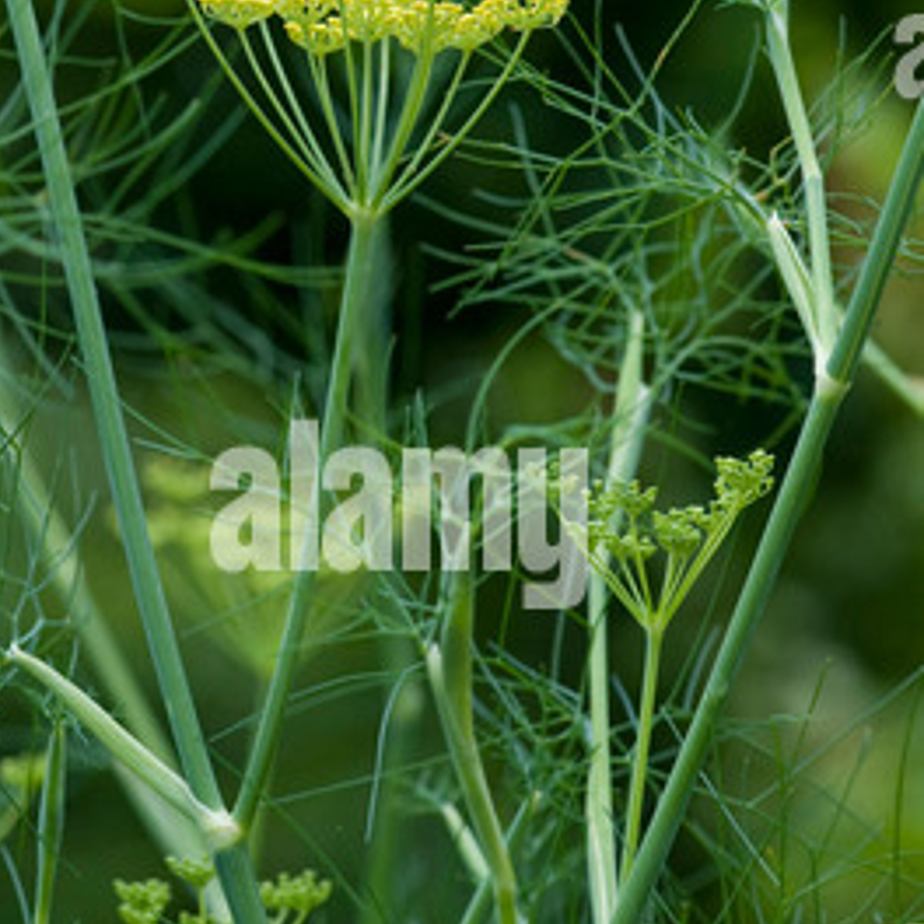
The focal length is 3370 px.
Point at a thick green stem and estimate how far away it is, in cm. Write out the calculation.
Pixel: (306, 579)
Edges: (250, 824), (369, 215)
Span in pixels = sqrt((369 - 250)^2 + (824 - 215)^2) = 621 px
True span ≈ 8.5 cm
Depth = focal length * true span / span in pixels = 3370 * 8.5 / 621 = 46.1 cm
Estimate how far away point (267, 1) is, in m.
0.458
